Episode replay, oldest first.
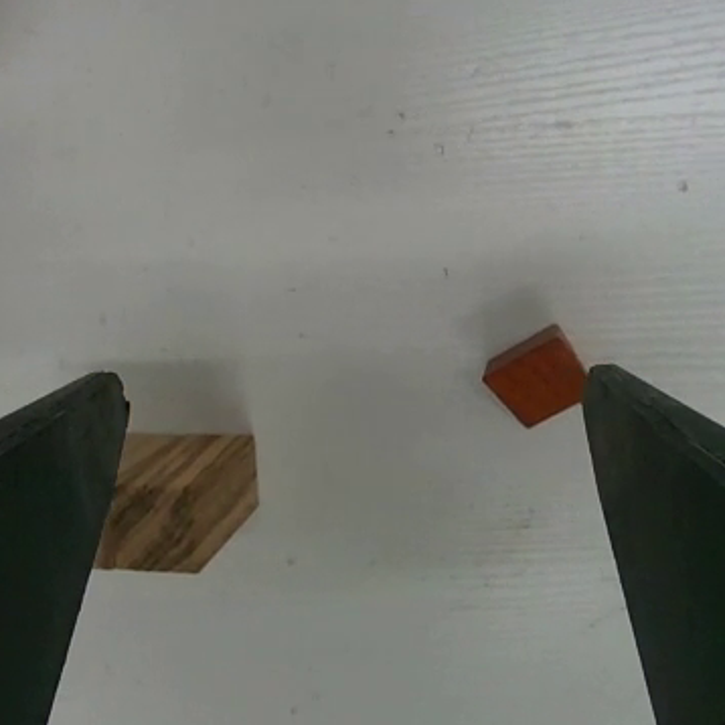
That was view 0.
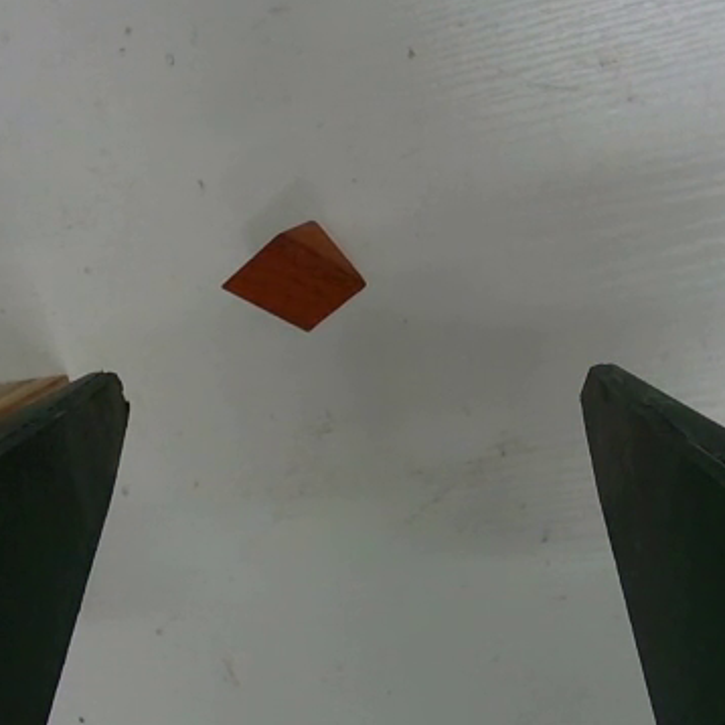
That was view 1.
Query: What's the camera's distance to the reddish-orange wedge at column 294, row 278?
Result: 0.263 meters
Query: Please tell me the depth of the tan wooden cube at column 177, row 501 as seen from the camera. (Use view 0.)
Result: 0.256 meters
